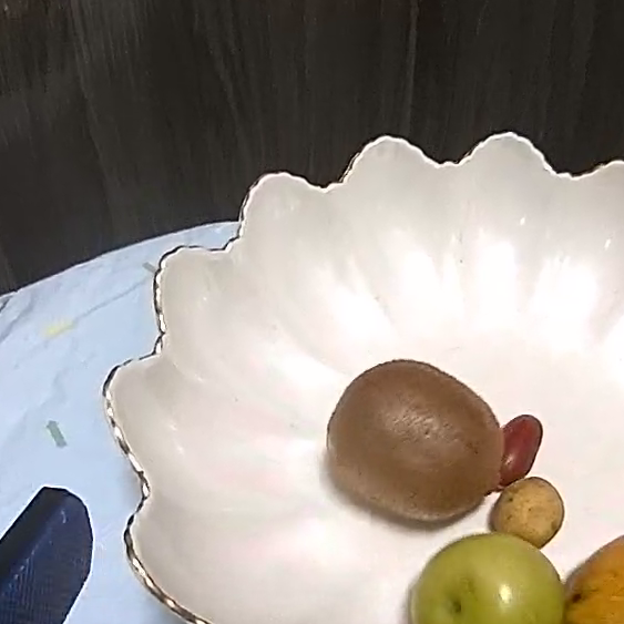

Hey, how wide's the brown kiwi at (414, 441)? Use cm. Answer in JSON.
{"result_cm": 6.2}
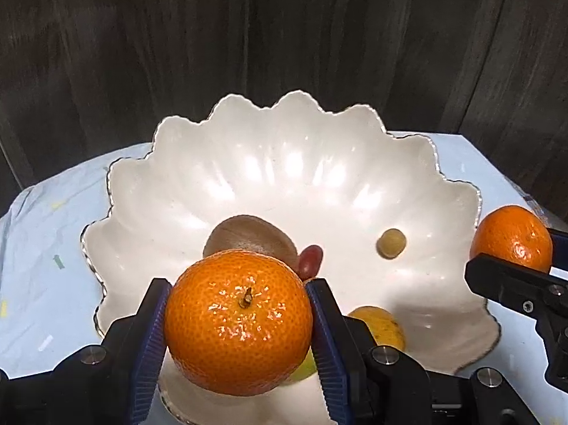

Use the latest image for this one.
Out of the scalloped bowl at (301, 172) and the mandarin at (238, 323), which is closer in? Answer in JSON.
{"result": "mandarin"}
